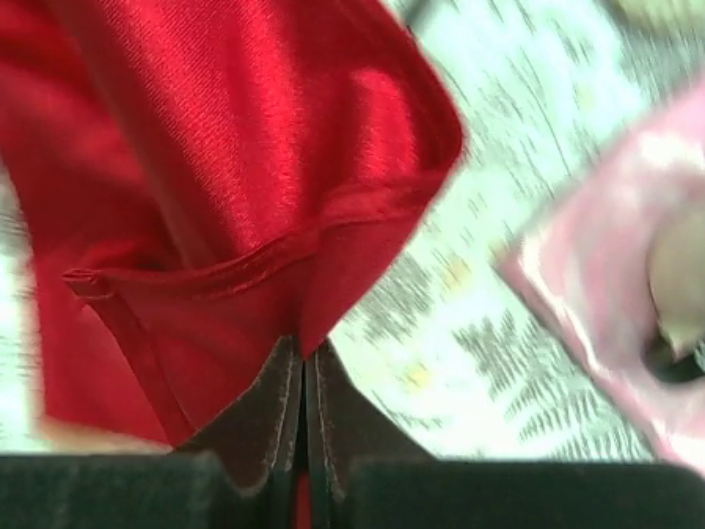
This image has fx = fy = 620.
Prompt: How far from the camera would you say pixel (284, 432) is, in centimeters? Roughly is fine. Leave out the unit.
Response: 9

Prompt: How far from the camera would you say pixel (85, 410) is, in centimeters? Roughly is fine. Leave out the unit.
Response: 32

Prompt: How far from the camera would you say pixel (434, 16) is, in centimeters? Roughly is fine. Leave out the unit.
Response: 35

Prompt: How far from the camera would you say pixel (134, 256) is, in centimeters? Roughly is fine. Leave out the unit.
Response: 29

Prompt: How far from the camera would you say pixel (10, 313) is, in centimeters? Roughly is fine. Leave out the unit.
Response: 34

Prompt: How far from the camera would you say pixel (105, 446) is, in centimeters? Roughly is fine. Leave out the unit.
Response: 32

